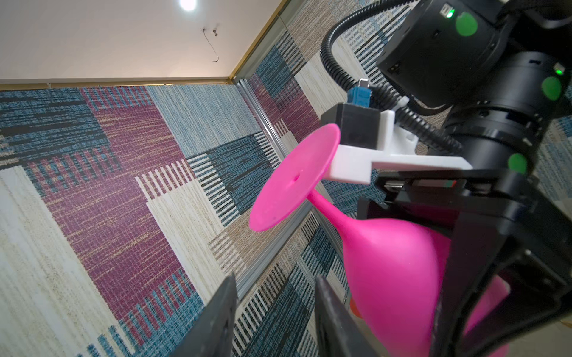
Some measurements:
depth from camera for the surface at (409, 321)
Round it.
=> Approx. 11 cm
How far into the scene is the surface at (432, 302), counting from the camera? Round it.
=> Approx. 11 cm
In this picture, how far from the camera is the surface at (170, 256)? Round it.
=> Approx. 45 cm
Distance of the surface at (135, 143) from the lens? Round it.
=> Approx. 48 cm
